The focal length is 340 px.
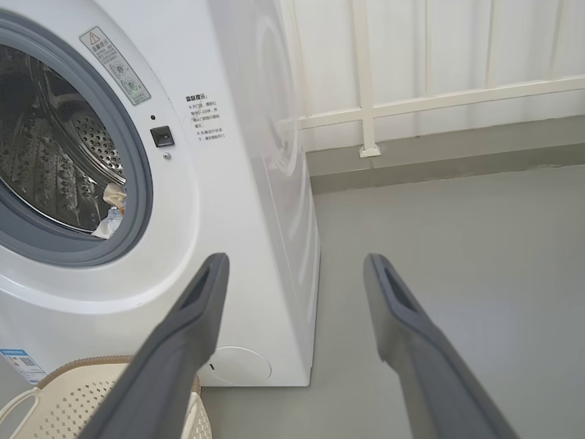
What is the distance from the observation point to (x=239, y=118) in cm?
34.0

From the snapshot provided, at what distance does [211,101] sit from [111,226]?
1.044ft

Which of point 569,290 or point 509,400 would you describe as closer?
point 509,400

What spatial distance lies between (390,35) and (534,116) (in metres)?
0.59

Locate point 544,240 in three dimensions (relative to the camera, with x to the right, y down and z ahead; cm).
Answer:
(58.5, 5.0, 79.8)

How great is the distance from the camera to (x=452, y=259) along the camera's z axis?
800mm

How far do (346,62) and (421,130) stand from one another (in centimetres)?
37.5

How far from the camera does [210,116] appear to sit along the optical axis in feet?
1.10

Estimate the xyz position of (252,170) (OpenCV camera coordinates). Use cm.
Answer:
(-4.3, -5.3, 36.9)

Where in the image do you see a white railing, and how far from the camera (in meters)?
(501,91), 1.063 meters

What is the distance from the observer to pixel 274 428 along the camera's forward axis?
54.2 centimetres

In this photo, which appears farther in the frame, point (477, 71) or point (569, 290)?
point (477, 71)

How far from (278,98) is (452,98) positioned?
820mm

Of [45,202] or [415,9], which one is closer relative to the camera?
[45,202]

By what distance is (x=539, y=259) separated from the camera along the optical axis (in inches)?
29.48

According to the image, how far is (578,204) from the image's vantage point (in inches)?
35.25

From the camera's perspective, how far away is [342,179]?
1150 mm

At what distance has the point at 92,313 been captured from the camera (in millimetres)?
518
